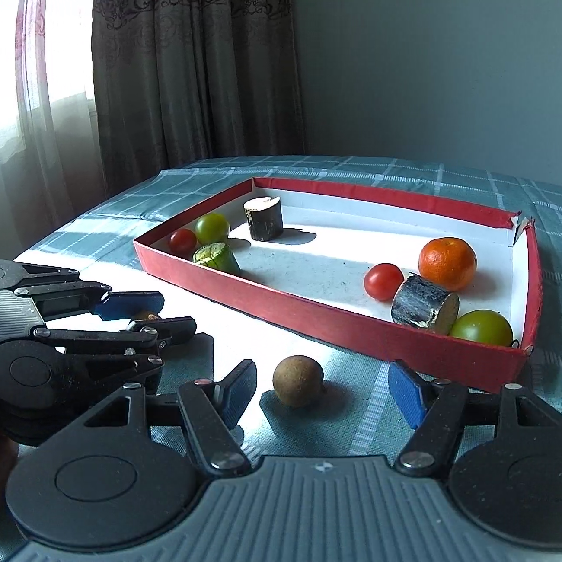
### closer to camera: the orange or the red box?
the red box

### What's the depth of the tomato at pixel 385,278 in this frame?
8.5 in

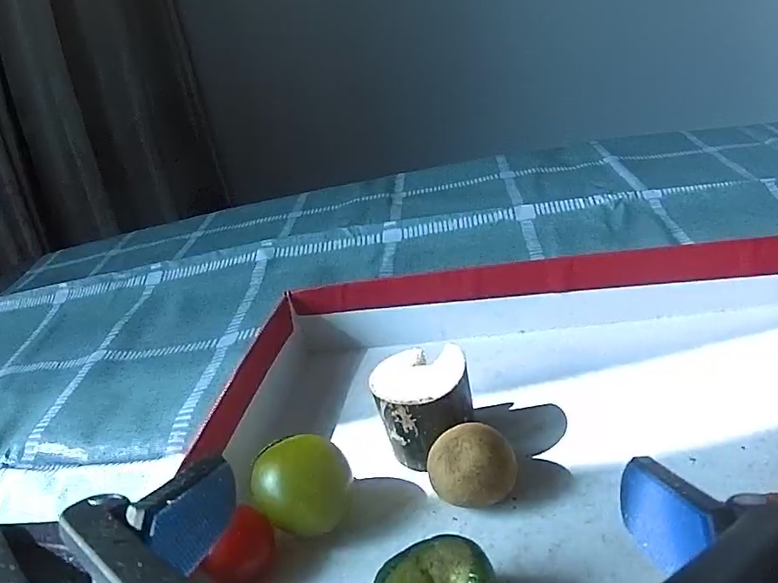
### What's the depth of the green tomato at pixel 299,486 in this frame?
7.8 in

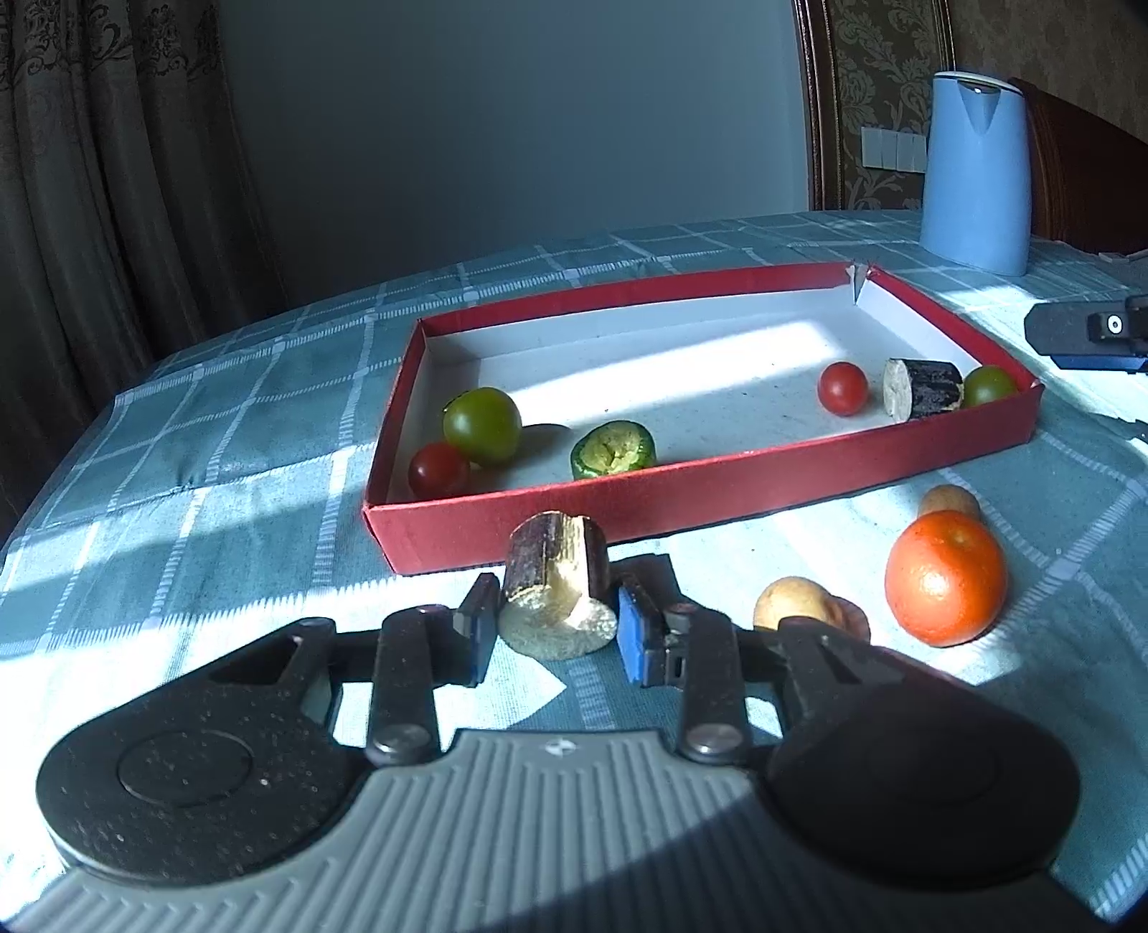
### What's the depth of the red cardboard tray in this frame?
11.7 in

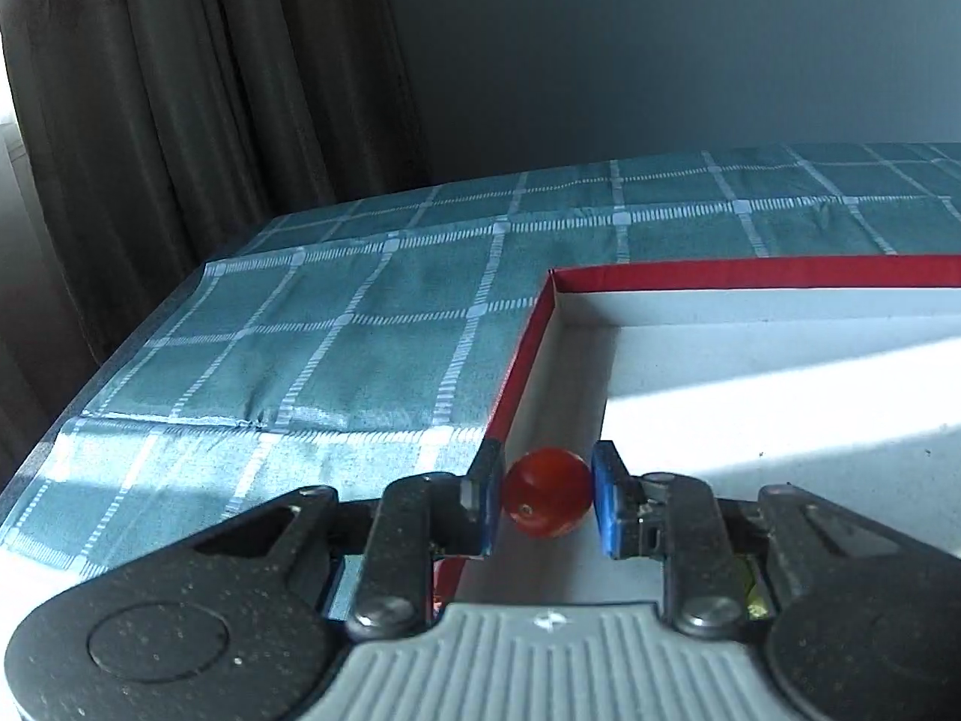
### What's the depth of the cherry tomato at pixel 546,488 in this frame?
5.3 in

